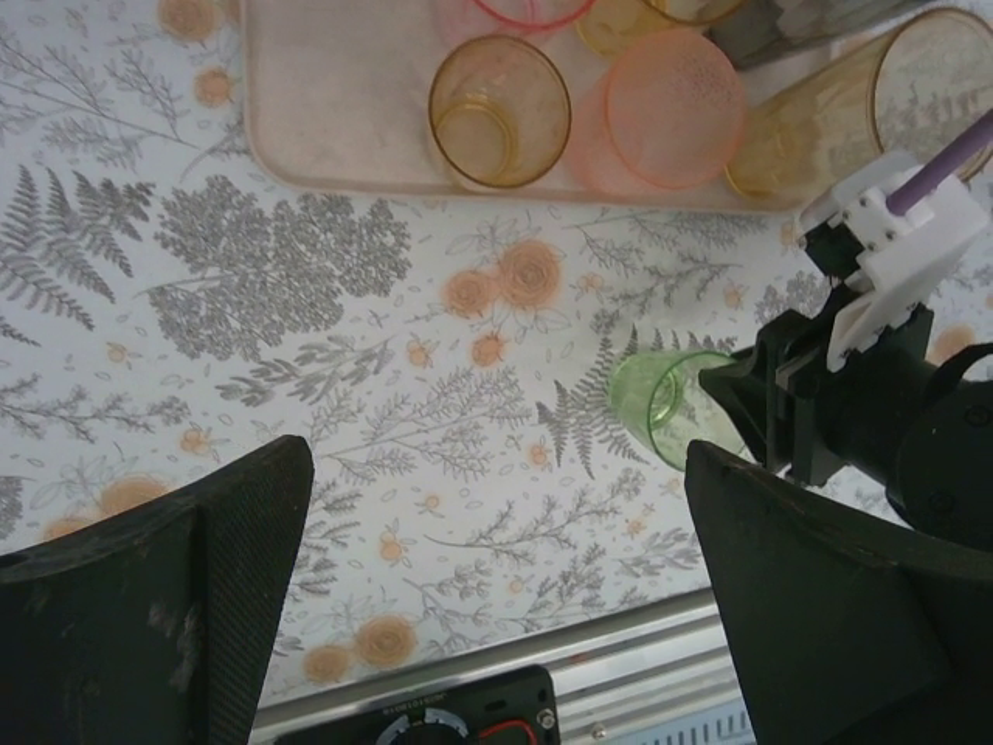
### Would the flowery cloth at pixel x=197, y=311 have to move leftward in the picture to reach its centre?
no

### Sliding the tray at pixel x=339, y=70 straight sideways out of the frame, which way is the shorter trip, left or right?
left

